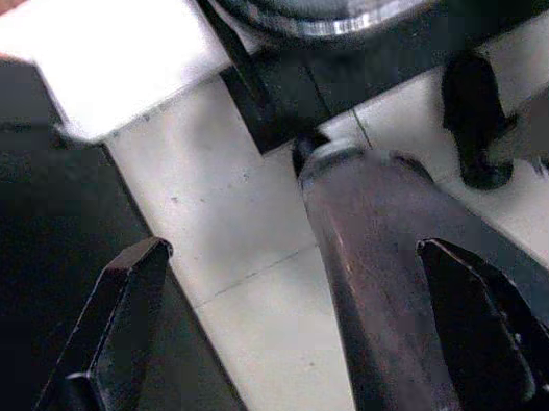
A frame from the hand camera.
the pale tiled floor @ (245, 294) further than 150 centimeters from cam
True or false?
false
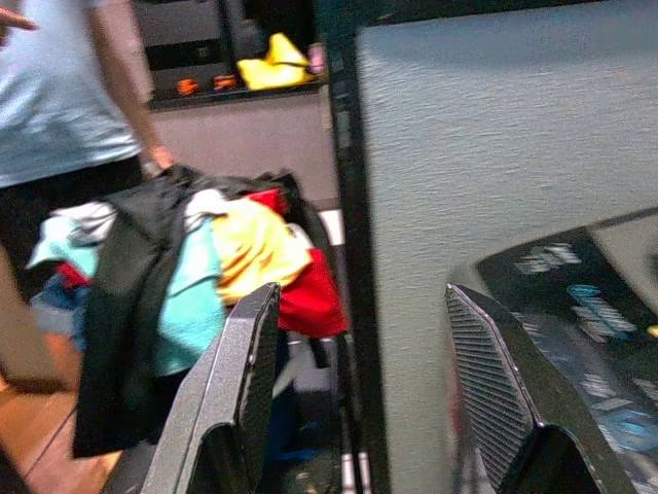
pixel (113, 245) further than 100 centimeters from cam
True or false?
false
